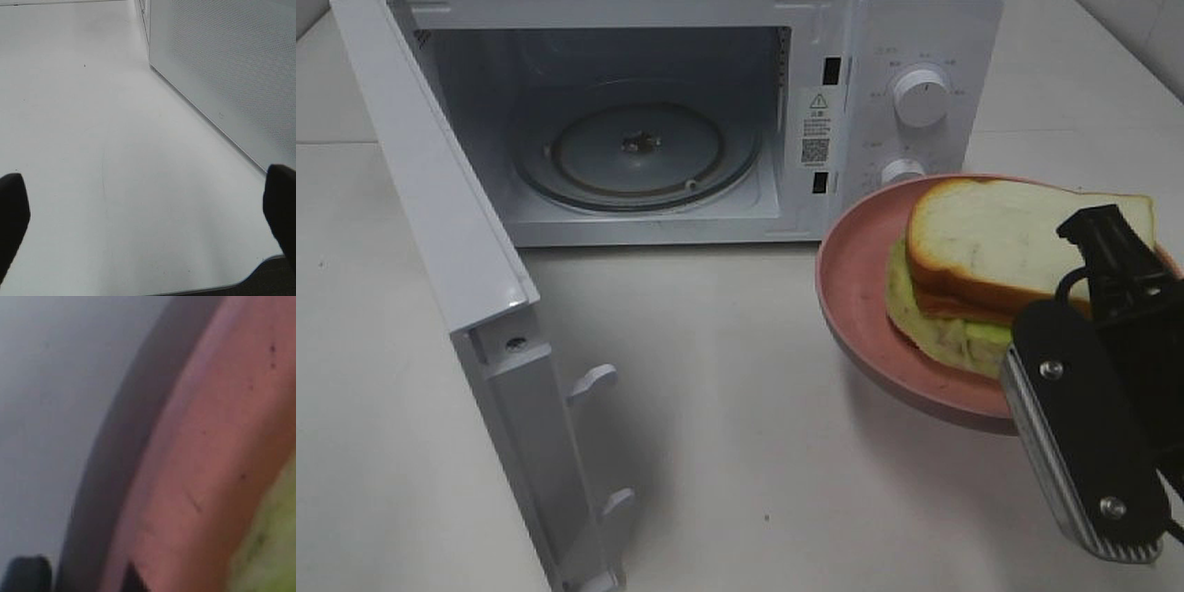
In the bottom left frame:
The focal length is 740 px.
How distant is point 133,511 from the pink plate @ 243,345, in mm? Taking depth into account, the pink plate @ 243,345 and point 133,511 are 43 mm apart.
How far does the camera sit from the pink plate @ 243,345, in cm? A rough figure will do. Measured from the camera, the pink plate @ 243,345 is 13 cm away.
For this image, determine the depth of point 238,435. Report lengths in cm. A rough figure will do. Point 238,435 sits 13 cm from the camera.
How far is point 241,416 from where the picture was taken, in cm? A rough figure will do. The range from the camera to point 241,416 is 13 cm.
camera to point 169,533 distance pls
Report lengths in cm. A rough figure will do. The camera sees point 169,533 at a depth of 12 cm.
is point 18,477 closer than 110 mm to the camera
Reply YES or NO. NO
